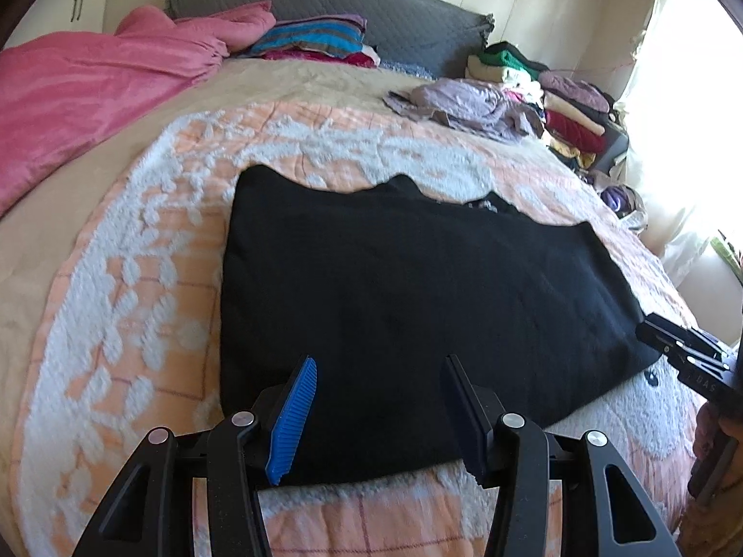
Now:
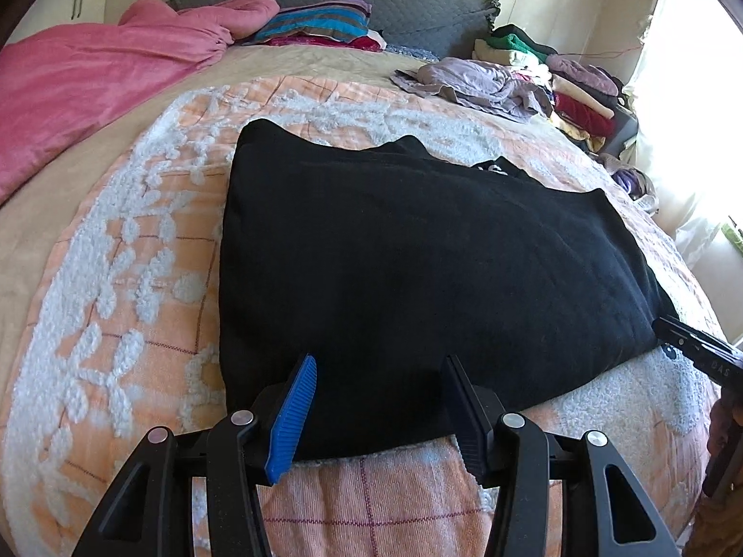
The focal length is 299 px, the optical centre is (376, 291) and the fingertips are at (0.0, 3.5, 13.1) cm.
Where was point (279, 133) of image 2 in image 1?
[277, 178]
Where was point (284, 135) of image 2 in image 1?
[282, 180]
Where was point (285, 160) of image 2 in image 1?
[283, 203]
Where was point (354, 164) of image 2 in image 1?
[349, 208]
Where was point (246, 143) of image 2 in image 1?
[245, 187]
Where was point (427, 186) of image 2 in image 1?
[420, 230]
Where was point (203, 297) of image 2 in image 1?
[207, 345]
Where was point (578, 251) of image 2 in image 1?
[561, 290]
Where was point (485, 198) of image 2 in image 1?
[474, 240]
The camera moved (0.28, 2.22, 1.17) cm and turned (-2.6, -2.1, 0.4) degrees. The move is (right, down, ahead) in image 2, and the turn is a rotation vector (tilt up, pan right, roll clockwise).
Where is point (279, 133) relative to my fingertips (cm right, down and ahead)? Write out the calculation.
Match in image 1: (277, 178)
Lens distortion: too large to triangulate
Depth by eye ≈ 19.0 cm
Right of the camera ≈ -7.1 cm
Down from the camera ≈ -11.7 cm
From the fingertips = (right, down, depth) - fingertips = (-7.1, -11.7, 19.0) - (0.0, 3.5, 13.1) = (-7.1, -15.2, 5.9) cm
Between the fingers? no
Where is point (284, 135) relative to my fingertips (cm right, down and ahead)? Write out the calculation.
Match in image 1: (282, 180)
Lens distortion: too large to triangulate
Depth by eye ≈ 19.2 cm
Right of the camera ≈ -6.8 cm
Down from the camera ≈ -11.6 cm
From the fingertips = (right, down, depth) - fingertips = (-6.8, -11.6, 19.2) - (0.0, 3.5, 13.1) = (-6.8, -15.1, 6.1) cm
Between the fingers? no
